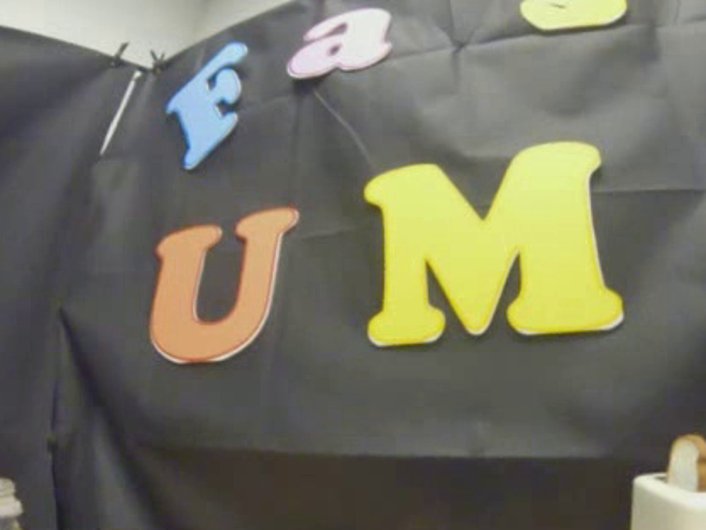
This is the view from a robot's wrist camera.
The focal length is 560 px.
Work out how far point <44, 300> is from the camera's viewpoint. Answer in metres. 1.079 metres
What distance separates point <231, 205> from the camera? Answer in metres. 1.040 metres
How far is point <63, 51> from me, looking through this camera? Answer in metres. 1.304 metres
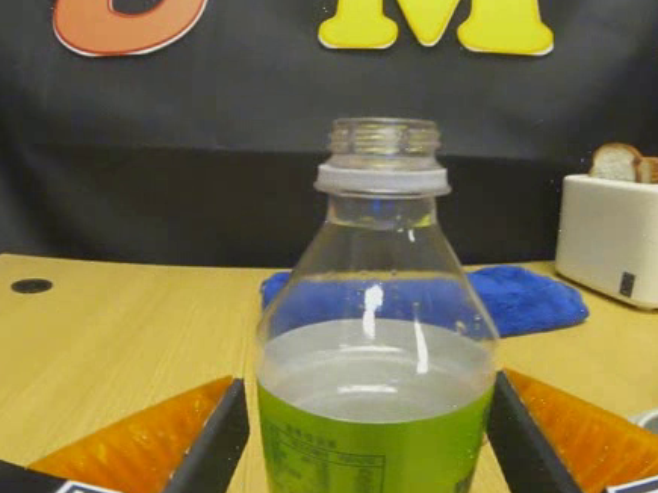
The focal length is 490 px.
Work out how far point <280, 356> is from the camera's viewpoint. Answer in metres. 0.106 metres
What distance separates point <123, 117> from the camera? Answer in metres. 0.606 metres
How far is point <466, 210> from me, looking through this camera? Answer in metres. 0.627 metres
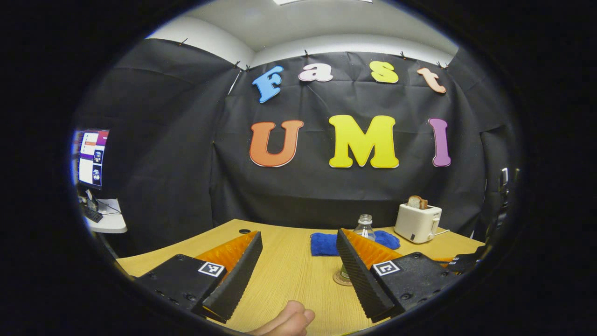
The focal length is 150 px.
Work out how far point <307, 177> is from the camera's viewpoint. Answer in metres. 0.661 metres
What distance separates point <191, 198> from the camera? Answer in metres. 0.649 metres
How far is point <381, 99> from me, looking through this camera? Answer in metres. 0.595 metres
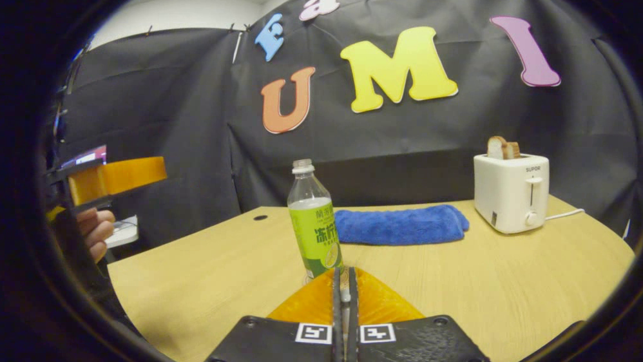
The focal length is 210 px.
Work out how far point <457, 192> is from the camera's viewpoint. Answer in metres. 0.507 metres
What distance separates point <331, 85> from the camera? Answer in metres. 0.697 metres
How far is point <319, 215> from me, looking through this camera? Answer in metres. 0.254 metres
